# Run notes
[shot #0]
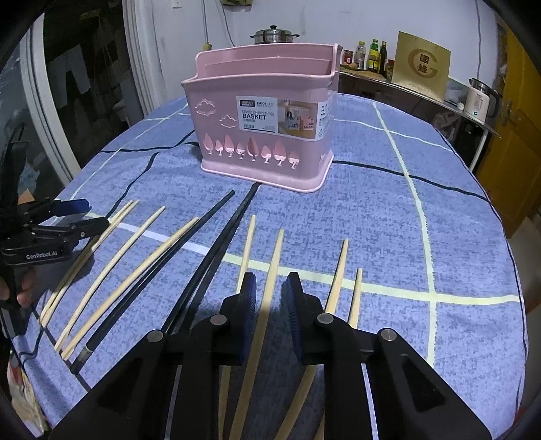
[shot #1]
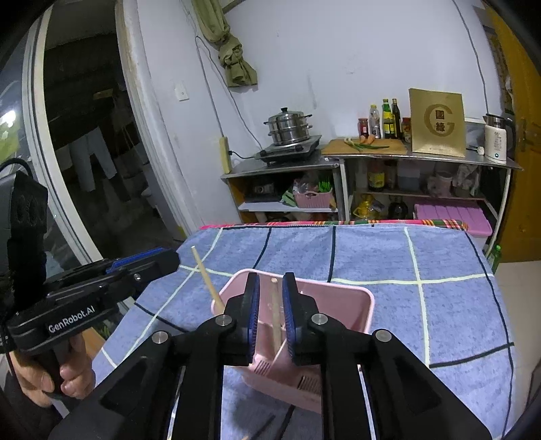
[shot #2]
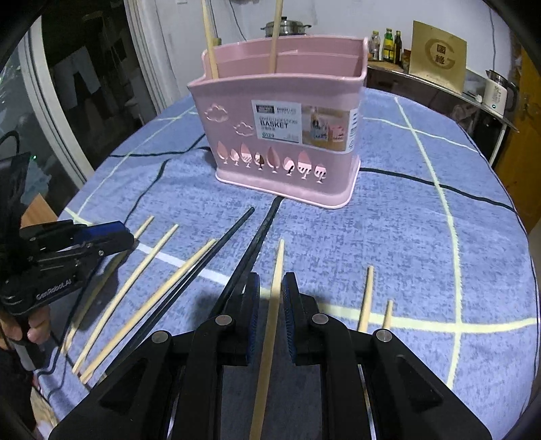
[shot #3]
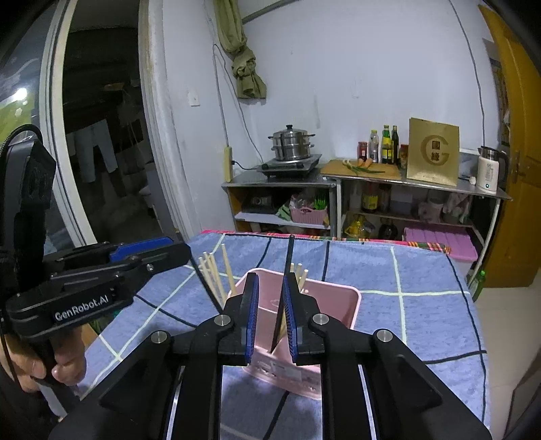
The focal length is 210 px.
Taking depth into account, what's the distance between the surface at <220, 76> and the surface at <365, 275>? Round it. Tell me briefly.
Around 58 inches, point to point.
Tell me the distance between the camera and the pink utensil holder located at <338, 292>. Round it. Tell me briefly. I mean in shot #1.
Looks like 7 inches.
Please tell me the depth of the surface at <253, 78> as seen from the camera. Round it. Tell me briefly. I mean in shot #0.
Maybe 5 inches.
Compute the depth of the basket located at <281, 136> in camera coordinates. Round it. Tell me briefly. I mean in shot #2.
About 6 inches.
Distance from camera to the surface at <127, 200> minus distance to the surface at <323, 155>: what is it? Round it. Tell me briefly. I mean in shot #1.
The surface at <127, 200> is farther by 75 inches.
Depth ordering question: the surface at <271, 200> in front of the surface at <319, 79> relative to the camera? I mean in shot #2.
No
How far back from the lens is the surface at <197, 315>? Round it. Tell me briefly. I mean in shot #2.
5 inches from the camera.
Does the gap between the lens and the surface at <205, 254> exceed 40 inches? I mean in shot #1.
No
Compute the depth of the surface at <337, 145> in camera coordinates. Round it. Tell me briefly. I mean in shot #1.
The camera is 42 inches from the surface at <337, 145>.
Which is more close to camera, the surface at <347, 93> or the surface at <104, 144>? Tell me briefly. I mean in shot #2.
That would be the surface at <347, 93>.
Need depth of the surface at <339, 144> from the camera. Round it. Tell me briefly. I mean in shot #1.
41 inches.
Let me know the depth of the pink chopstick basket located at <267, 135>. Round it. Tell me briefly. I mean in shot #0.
I'd say 7 inches.
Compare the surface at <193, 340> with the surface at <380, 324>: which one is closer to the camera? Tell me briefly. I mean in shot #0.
The surface at <193, 340> is closer to the camera.
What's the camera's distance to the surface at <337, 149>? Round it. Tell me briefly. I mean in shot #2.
5 inches, roughly.
